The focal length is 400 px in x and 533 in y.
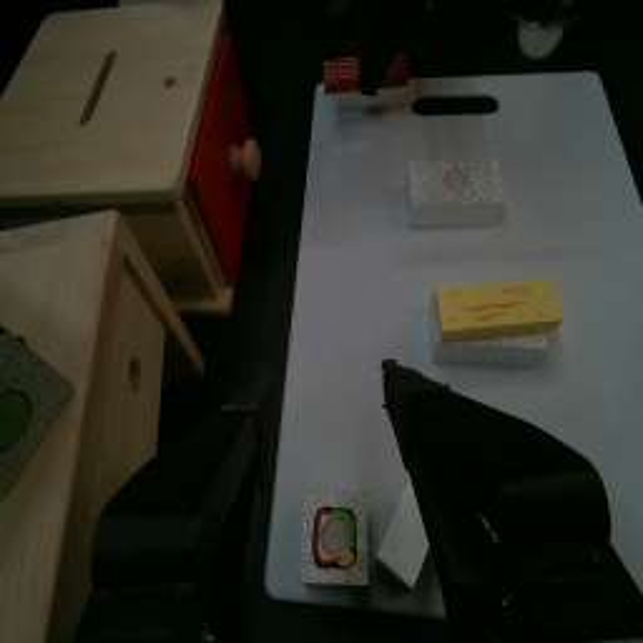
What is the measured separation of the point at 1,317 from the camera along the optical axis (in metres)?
0.168

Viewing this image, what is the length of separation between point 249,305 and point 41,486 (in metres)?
0.176

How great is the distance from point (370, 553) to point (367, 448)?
46 mm

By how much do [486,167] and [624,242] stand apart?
0.105 meters

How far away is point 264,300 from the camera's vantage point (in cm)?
29.9

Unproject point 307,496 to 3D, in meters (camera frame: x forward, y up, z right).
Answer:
(0.227, -0.074, -0.008)

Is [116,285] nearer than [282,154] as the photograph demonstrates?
Yes

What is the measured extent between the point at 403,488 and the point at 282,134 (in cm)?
25.5

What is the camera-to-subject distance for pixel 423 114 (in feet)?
1.145

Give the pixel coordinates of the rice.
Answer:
(458, 192)

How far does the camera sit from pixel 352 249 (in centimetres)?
30.4

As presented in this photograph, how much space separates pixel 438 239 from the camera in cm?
29.8

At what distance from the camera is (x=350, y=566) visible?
211 millimetres

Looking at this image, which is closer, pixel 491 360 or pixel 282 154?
pixel 491 360

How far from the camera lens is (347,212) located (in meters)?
0.318

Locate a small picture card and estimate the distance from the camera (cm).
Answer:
[337,538], 21.6 cm

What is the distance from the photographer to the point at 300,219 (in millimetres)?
323

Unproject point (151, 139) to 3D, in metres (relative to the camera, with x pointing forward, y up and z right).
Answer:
(0.234, 0.083, -0.102)

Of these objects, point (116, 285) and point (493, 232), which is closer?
point (116, 285)
